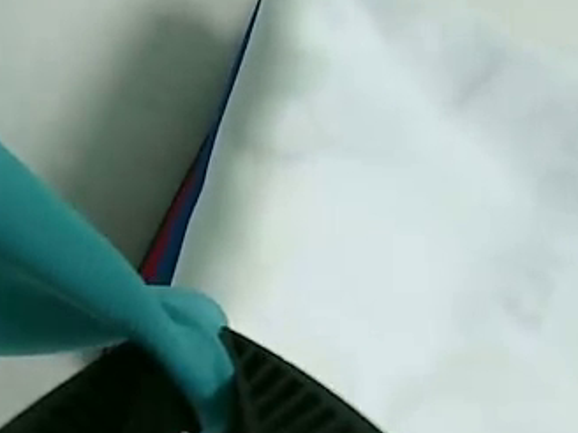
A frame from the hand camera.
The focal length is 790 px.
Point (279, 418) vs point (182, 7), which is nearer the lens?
point (279, 418)
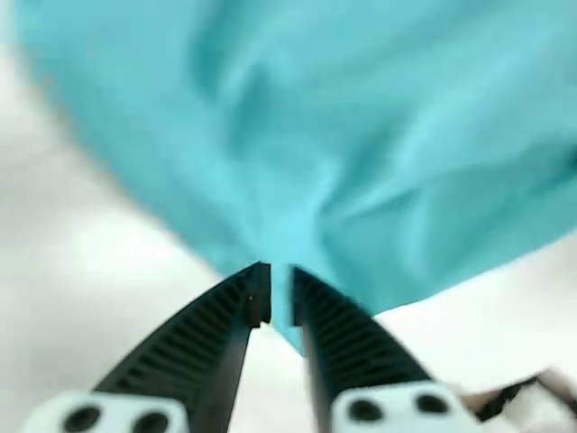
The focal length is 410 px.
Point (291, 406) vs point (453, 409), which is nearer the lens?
point (453, 409)
